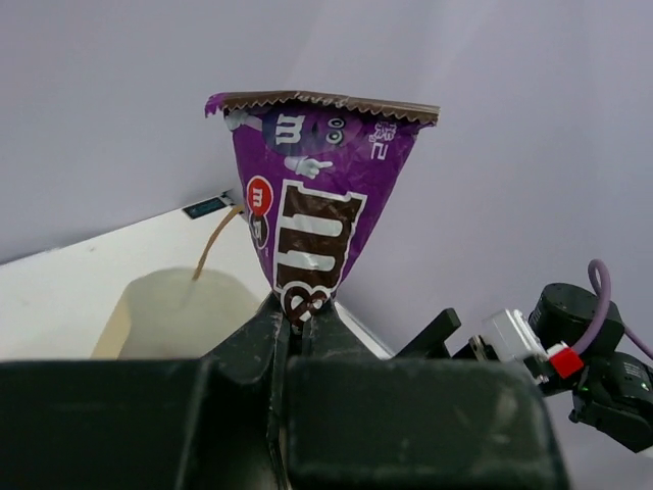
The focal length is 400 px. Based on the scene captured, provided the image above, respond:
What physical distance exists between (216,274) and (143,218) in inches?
16.95

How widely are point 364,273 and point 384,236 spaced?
9.7 cm

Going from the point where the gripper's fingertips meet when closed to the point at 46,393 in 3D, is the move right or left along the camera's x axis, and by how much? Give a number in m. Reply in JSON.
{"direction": "left", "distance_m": 0.017}

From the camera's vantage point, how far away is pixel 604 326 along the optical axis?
359 millimetres

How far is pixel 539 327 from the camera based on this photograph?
382 mm

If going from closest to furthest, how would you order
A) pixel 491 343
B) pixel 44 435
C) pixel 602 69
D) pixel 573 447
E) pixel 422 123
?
pixel 44 435 → pixel 422 123 → pixel 491 343 → pixel 602 69 → pixel 573 447

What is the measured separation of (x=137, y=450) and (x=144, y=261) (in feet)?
2.358

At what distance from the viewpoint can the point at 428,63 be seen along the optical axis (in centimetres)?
65.9

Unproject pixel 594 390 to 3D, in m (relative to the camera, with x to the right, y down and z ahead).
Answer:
(0.258, 0.132, 0.371)

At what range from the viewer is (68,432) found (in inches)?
1.20

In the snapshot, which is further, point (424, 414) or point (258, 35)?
point (258, 35)

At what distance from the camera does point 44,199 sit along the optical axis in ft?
1.785

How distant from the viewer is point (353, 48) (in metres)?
0.708

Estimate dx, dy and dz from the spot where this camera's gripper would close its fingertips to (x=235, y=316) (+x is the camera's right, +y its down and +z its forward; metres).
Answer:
(-0.081, 0.054, 0.267)

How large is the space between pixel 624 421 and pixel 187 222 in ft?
2.406

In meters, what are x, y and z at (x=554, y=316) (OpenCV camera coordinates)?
(0.218, 0.063, 0.368)

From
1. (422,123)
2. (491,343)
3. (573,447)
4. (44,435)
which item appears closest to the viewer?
(44,435)

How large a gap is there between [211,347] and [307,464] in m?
0.442

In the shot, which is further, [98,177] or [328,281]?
[98,177]

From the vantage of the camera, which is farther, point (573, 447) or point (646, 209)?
point (573, 447)

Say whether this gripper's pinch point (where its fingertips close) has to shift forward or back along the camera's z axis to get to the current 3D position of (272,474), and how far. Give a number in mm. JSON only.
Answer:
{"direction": "back", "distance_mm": 72}

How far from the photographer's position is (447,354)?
425 millimetres

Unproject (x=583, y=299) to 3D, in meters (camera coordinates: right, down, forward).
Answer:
(0.251, 0.048, 0.377)

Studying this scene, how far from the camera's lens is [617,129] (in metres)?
0.555

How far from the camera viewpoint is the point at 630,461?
734 mm

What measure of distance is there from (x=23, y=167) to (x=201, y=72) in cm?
27.4

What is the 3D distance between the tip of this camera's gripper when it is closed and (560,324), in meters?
0.318
